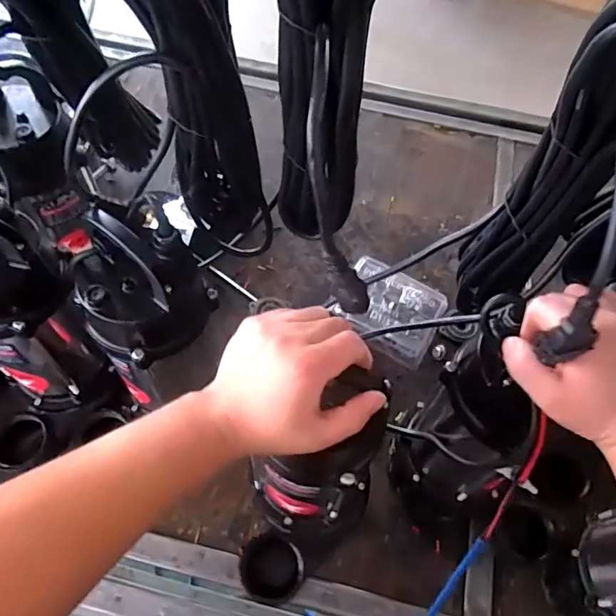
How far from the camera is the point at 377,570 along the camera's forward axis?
682mm

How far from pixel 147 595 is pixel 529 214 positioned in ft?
2.05

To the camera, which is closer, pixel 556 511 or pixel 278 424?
pixel 278 424

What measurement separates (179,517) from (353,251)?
52.5cm

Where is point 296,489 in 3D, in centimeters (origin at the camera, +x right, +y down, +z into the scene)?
(-1.1, 17.5, 50.0)

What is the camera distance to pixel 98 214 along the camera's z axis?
0.46 metres

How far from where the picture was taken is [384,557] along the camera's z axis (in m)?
0.69

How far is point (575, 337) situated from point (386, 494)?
0.45 meters

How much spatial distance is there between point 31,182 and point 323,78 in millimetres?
462

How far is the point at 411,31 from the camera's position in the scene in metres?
2.39

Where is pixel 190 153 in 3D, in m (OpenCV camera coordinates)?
(-0.105, -0.139, 0.465)

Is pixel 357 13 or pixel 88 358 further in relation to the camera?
pixel 88 358

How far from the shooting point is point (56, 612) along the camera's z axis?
1.002 ft

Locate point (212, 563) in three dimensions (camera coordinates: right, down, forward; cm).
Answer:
(-12.3, 32.8, 66.4)

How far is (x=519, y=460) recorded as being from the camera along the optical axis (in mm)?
441

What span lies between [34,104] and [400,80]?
2.21 meters

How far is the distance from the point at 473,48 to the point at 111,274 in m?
2.33

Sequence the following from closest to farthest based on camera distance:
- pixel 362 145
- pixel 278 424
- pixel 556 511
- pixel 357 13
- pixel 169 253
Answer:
pixel 357 13, pixel 278 424, pixel 169 253, pixel 556 511, pixel 362 145

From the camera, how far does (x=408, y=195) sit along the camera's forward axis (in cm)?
100.9

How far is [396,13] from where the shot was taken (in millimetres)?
2374

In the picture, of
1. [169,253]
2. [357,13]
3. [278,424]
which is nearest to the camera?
[357,13]

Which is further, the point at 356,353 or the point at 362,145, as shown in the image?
the point at 362,145

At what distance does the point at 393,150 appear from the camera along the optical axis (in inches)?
42.67
